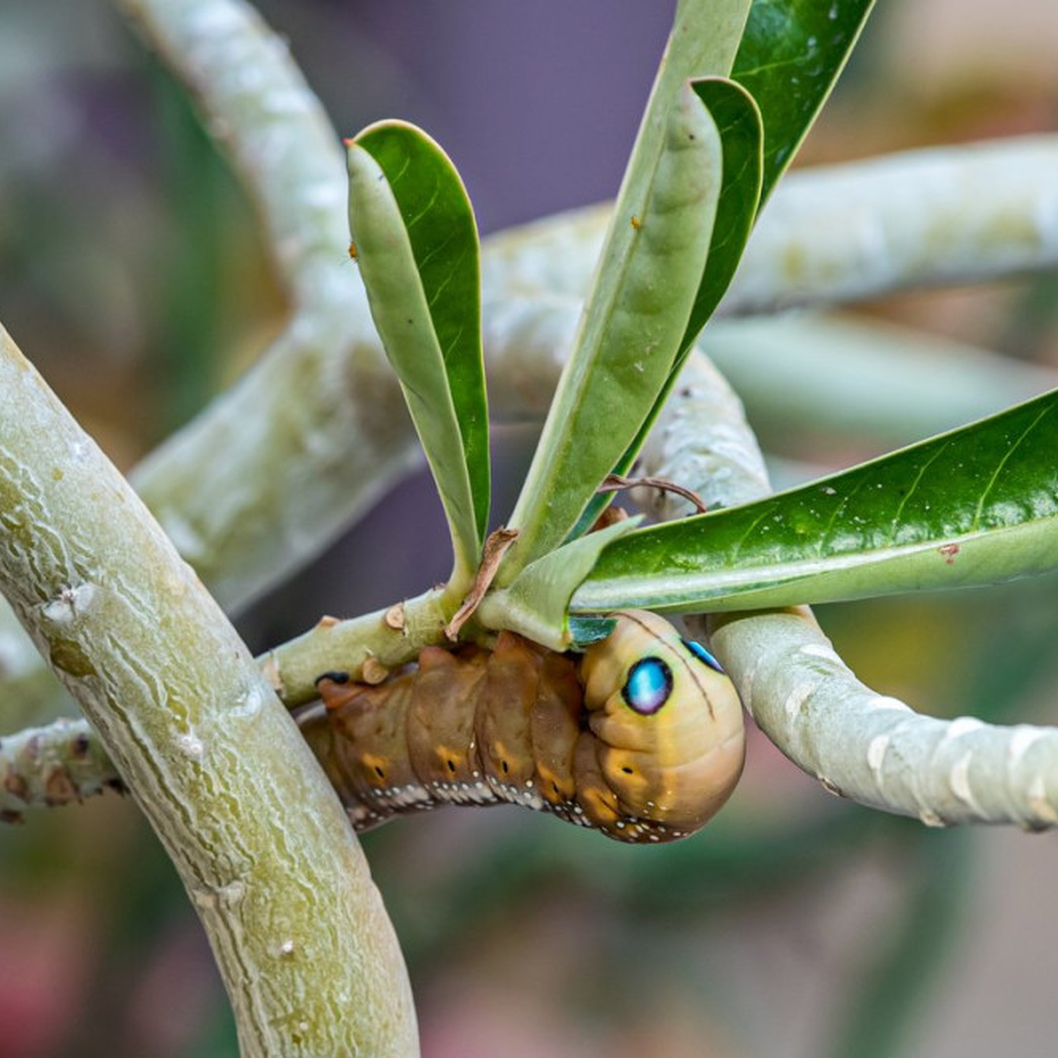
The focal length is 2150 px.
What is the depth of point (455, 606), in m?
0.145
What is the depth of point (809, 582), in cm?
13.8
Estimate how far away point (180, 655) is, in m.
0.141
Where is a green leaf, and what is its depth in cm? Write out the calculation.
Position in the image: (625, 332)
Opposite edges: (510, 580), (706, 108)
Size in pixels = sqrt((706 - 510)**2 + (580 - 108)**2) = 511 px
Real size ~ 3.3 cm
Distance = focal length * real size / size in pixels = 2150 * 3.3 / 511 = 13.9 cm
